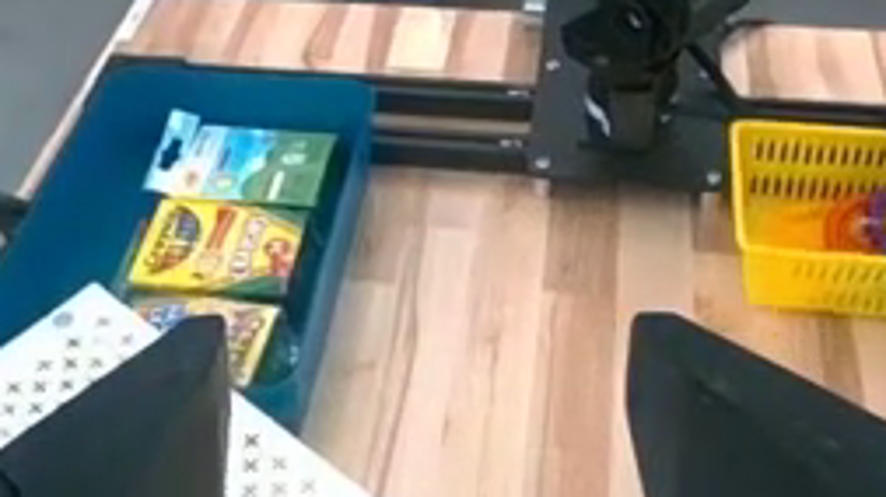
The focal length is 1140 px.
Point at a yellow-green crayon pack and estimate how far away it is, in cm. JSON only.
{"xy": [215, 250], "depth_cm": 68.9}
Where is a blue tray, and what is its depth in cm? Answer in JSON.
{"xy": [68, 250], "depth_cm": 69.9}
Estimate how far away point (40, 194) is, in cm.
69.3
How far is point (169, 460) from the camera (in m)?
0.080
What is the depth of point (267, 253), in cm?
68.3
